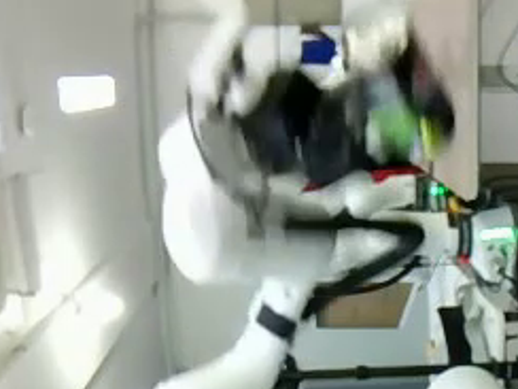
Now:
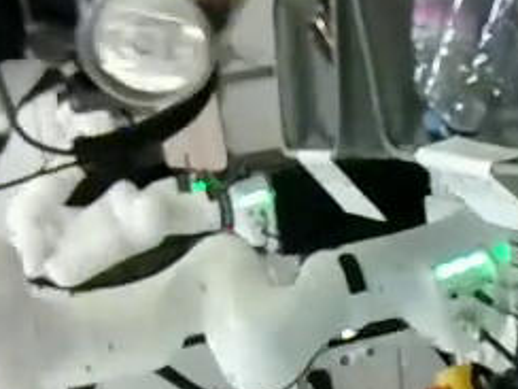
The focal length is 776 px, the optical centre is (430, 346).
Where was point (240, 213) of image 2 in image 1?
[480, 246]
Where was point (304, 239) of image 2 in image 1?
out of view
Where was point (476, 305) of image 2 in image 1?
out of view
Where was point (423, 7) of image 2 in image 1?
out of view
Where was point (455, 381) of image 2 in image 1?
out of view
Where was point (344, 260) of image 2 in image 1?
out of view
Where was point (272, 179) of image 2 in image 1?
out of view
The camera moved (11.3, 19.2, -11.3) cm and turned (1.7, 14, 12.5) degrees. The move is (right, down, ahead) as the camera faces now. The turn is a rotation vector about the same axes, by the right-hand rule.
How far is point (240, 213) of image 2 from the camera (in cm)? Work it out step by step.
Same point in image 1: (480, 246)
Lens distortion: too large to triangulate
Estimated depth ≈ 207.5 cm
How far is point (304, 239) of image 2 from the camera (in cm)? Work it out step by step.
Same point in image 1: out of view, so can't triangulate
Estimated depth ≈ 210.0 cm
